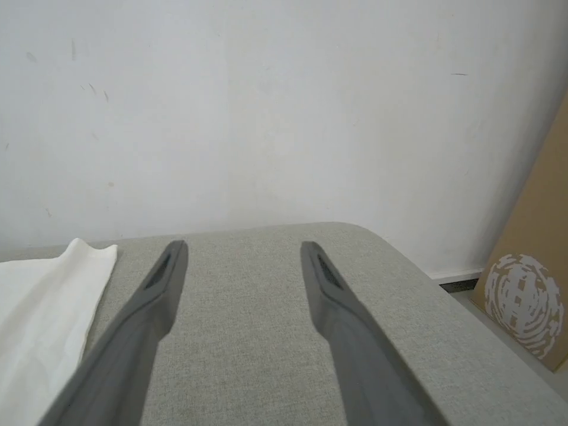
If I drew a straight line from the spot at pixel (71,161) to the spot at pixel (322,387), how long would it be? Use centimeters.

Looks like 54.2 cm.

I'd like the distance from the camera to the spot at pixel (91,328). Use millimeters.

238 mm.

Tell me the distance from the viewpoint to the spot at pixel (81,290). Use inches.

It's 11.2 in away.

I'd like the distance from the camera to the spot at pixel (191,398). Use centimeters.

Roughly 19.4 cm from the viewpoint.

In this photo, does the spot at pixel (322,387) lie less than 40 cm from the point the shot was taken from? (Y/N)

Y.

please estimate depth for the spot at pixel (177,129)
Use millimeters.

The depth is 515 mm.

